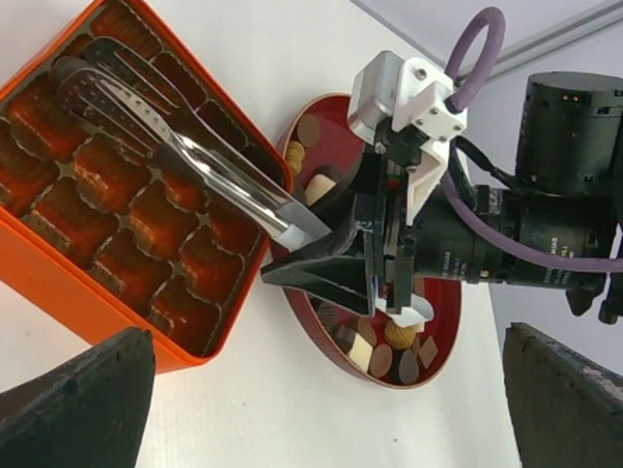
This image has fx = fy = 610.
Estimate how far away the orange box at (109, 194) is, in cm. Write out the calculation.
Actual span ≈ 18.3 cm
Opposite edges: (6, 84), (231, 325)
Span in the image = sqrt((231 - 6)^2 + (325 - 84)^2) = 330 px
Depth = focal length * actual span / span in the image = 610 * 18.3 / 330 = 33.8 cm
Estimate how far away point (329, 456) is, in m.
0.507
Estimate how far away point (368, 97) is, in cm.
28.2
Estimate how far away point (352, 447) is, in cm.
53.1
